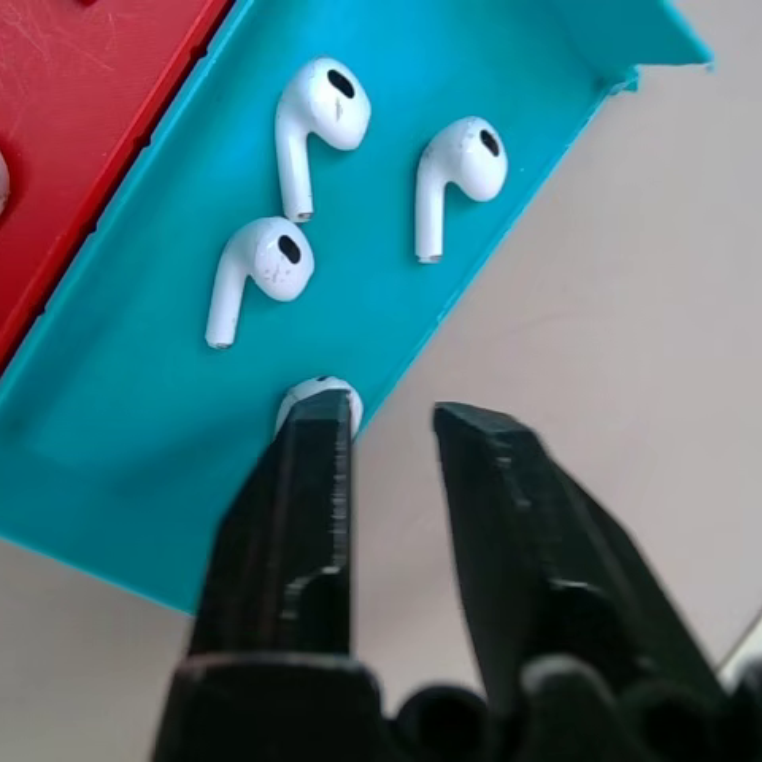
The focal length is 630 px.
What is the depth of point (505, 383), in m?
0.163
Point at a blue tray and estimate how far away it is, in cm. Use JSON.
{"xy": [121, 432], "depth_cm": 14.1}
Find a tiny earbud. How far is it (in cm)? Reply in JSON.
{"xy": [269, 253], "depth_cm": 12.6}
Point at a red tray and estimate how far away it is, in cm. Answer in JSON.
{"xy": [67, 80], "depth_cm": 11.6}
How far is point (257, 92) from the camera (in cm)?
12.5
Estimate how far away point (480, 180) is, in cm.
13.1
